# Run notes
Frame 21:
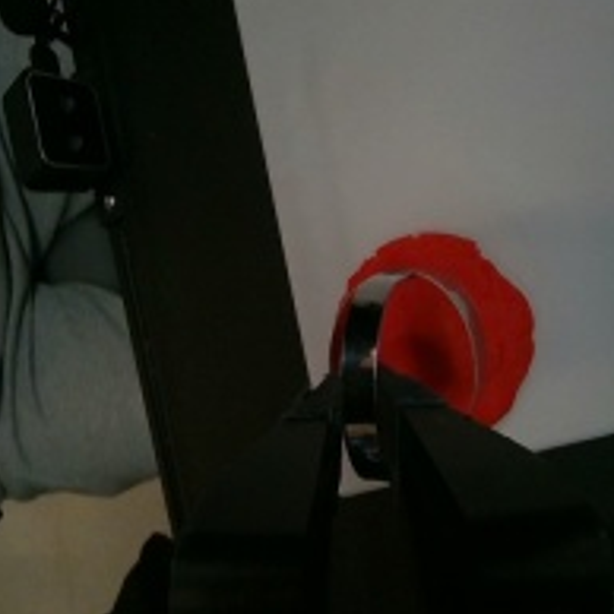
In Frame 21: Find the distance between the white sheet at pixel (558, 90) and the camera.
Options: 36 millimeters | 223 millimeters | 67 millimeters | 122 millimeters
223 millimeters
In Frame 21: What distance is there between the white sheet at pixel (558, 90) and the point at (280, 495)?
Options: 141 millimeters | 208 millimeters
208 millimeters
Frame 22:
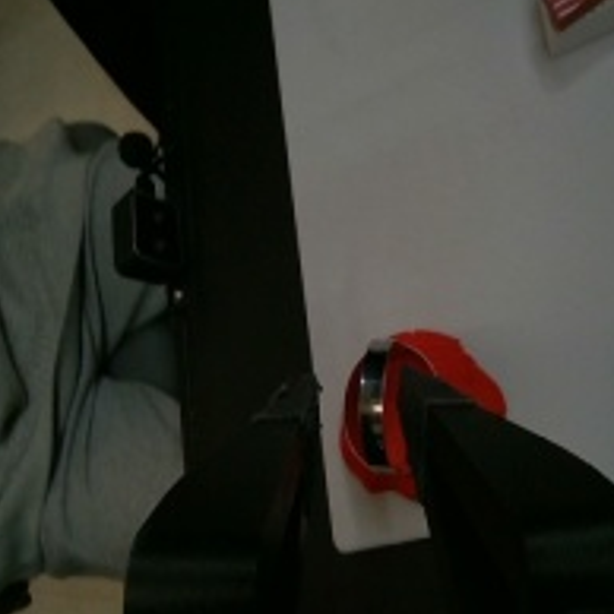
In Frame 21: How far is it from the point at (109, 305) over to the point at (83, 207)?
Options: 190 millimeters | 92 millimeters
92 millimeters
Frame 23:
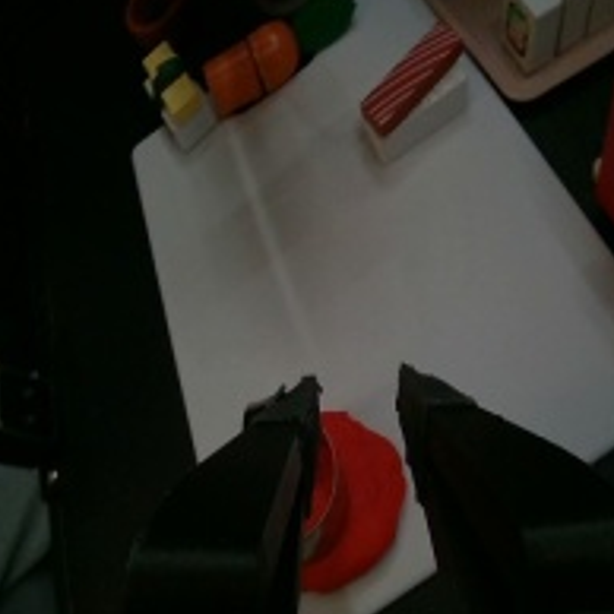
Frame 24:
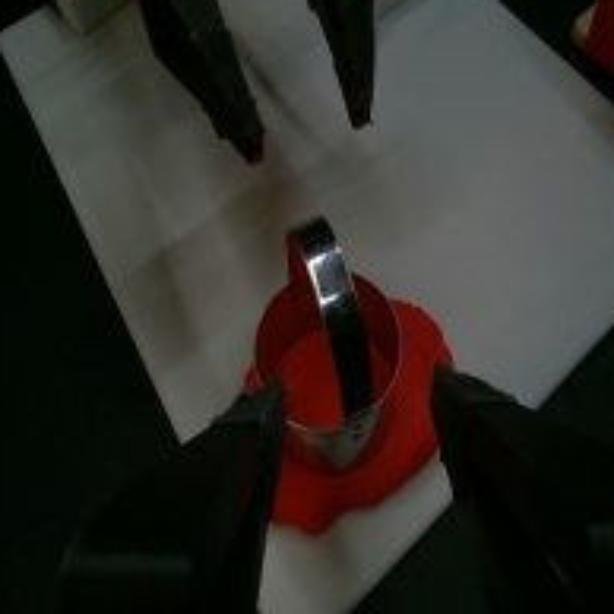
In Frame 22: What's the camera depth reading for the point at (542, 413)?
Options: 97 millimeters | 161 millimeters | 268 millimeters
268 millimeters
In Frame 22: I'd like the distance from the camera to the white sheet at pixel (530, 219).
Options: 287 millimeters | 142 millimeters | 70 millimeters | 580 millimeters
287 millimeters
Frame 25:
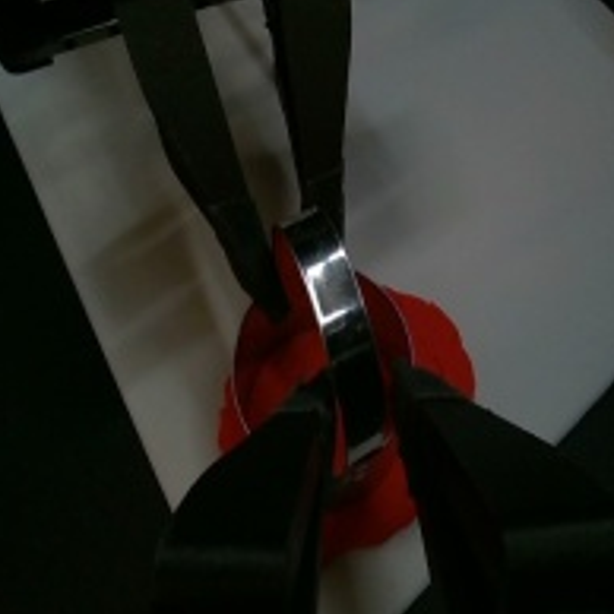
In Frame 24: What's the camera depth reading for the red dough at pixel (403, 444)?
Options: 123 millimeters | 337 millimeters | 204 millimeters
204 millimeters
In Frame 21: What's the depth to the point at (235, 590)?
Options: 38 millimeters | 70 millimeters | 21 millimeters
70 millimeters
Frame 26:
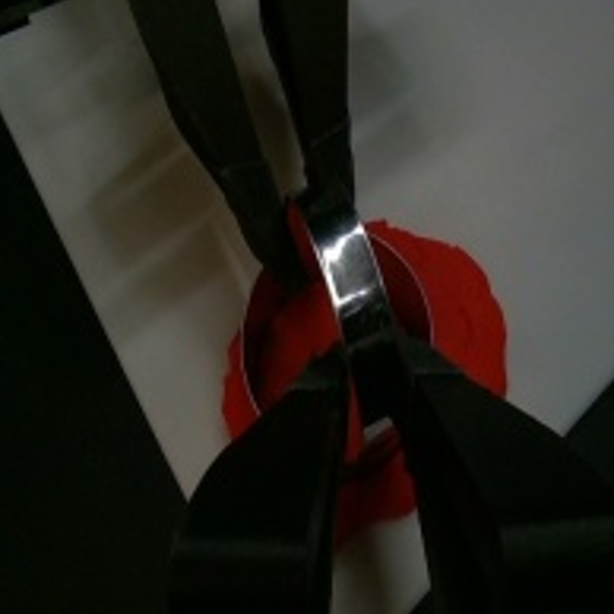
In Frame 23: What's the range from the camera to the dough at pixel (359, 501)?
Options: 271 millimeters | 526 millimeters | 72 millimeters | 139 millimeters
271 millimeters
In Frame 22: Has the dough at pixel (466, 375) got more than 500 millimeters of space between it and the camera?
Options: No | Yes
No
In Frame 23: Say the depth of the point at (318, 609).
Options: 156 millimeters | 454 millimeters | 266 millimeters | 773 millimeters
266 millimeters
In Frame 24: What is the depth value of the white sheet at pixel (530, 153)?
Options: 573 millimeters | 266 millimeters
266 millimeters
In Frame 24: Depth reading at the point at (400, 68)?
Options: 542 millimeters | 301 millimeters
301 millimeters
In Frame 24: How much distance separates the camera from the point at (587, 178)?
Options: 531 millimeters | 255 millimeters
255 millimeters
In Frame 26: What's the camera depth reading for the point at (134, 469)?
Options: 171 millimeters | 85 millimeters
171 millimeters
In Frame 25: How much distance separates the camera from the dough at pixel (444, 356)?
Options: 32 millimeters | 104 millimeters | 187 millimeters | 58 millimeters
187 millimeters
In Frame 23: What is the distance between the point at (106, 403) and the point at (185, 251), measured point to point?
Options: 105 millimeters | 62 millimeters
105 millimeters
